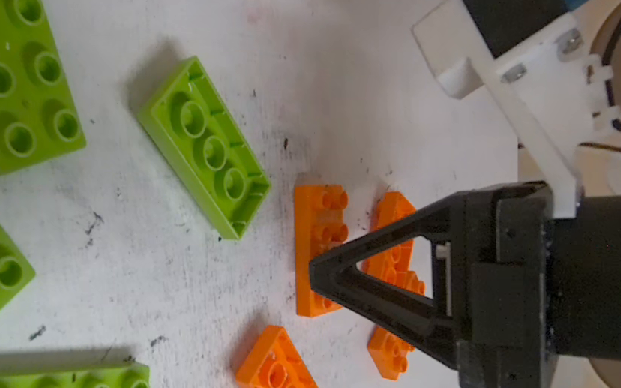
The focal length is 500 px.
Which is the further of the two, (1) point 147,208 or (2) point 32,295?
(1) point 147,208

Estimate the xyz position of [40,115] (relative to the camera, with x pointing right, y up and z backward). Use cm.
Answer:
(-8.2, 2.3, -14.3)

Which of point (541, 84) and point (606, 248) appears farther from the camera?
point (541, 84)

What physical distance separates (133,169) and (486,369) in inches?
5.96

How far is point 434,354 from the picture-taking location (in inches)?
9.00

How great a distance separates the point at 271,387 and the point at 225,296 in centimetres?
4.6

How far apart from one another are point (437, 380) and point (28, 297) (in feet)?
1.113

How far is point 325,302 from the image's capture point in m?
0.267

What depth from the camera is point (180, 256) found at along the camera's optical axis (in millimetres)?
197

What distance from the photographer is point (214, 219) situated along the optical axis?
202 mm

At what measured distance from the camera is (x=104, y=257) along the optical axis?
0.168 meters

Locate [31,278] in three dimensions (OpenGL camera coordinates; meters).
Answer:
(-0.084, -0.023, -0.136)

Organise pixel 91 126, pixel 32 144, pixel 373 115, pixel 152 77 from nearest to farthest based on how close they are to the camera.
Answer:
pixel 32 144, pixel 91 126, pixel 152 77, pixel 373 115

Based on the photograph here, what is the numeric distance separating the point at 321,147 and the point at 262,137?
49 mm

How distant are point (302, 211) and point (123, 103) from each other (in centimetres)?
11.1

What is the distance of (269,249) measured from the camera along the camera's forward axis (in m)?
0.244

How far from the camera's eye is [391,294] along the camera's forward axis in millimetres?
242

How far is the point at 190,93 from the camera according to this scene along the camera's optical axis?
0.195m

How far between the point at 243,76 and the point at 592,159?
50.0 cm

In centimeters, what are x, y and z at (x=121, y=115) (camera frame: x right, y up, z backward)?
(-6.9, 2.7, -17.7)

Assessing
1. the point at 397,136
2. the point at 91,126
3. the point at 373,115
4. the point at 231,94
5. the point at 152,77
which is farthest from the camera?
the point at 397,136

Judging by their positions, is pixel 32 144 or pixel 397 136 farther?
pixel 397 136

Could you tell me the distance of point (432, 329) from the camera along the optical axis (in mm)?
229
